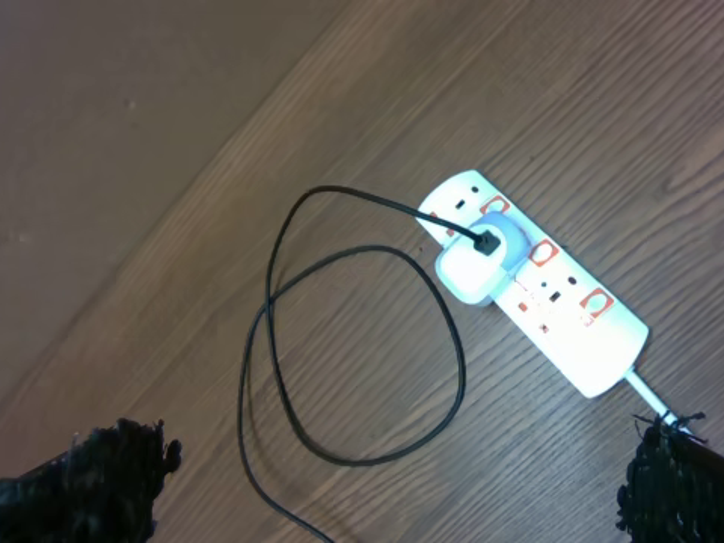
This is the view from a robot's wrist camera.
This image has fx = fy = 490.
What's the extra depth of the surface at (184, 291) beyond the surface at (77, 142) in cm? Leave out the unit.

7.8

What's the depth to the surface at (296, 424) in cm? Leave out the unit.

47.1

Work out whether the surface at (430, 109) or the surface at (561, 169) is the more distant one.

surface at (430, 109)

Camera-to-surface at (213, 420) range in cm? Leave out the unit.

52.4

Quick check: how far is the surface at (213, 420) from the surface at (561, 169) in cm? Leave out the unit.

42.0

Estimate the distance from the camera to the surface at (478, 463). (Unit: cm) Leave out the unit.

38.3

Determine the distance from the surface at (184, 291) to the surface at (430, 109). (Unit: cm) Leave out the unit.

34.1

